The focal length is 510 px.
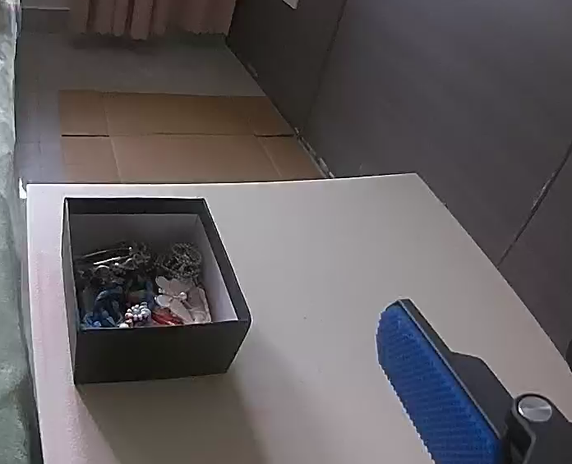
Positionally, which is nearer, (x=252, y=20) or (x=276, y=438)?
(x=276, y=438)

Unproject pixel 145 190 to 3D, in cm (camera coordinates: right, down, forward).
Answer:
(-12.9, -3.7, 45.1)

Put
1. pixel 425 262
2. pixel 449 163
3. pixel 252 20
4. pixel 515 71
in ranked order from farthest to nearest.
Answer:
1. pixel 252 20
2. pixel 449 163
3. pixel 515 71
4. pixel 425 262

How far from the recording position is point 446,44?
968 mm

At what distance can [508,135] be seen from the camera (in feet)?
2.847

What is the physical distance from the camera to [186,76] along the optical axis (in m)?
1.631

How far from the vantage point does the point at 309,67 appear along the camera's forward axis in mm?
1428

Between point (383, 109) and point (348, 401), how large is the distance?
3.089ft

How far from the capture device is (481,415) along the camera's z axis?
8.2 centimetres

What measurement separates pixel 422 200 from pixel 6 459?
48.7 centimetres

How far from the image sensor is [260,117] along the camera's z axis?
5.094ft

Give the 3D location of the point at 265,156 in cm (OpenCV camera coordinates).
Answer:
(-5.7, -20.9, 139.5)

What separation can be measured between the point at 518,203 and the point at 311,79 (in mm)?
781

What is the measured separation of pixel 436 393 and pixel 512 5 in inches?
36.17

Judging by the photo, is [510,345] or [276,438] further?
[510,345]

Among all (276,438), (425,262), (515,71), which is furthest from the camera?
(515,71)

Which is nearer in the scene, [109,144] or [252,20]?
[109,144]

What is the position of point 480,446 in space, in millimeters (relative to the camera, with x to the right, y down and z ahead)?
(35, 38, 78)

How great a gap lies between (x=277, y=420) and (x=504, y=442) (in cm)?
26.2

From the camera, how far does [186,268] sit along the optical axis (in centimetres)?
36.3

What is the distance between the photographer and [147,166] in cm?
121.0

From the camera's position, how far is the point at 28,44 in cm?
150.4

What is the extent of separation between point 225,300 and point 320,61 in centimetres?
117.7
